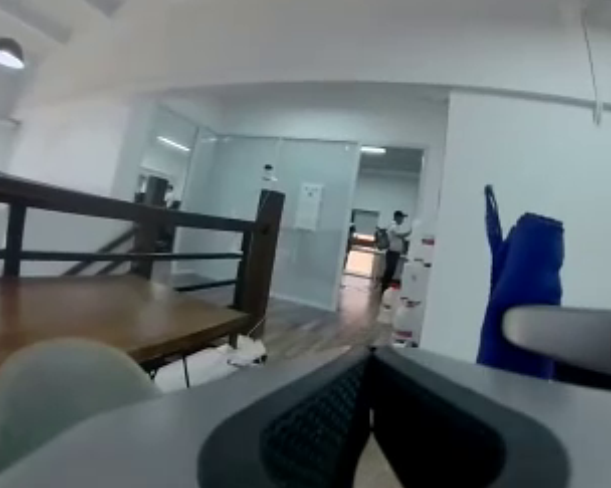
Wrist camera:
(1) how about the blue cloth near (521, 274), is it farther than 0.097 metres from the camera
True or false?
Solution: True
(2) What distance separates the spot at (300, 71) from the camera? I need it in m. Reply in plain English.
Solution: The distance from the camera to the spot at (300, 71) is 2.1 metres.
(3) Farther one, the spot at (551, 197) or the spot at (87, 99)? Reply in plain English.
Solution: Between the spot at (87, 99) and the spot at (551, 197), the one that lies farther from the camera is the spot at (87, 99).
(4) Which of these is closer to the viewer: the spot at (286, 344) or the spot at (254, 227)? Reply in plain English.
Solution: Weighing the spot at (286, 344) against the spot at (254, 227) for camera distance, the nearer is the spot at (254, 227).
